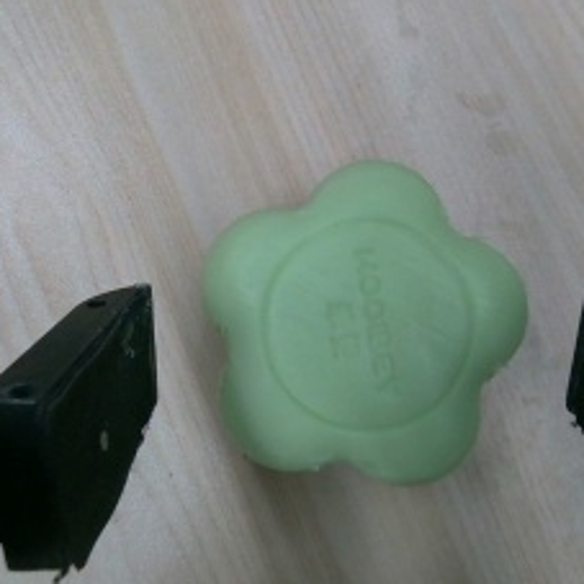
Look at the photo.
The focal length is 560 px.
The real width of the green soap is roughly 0.059m.
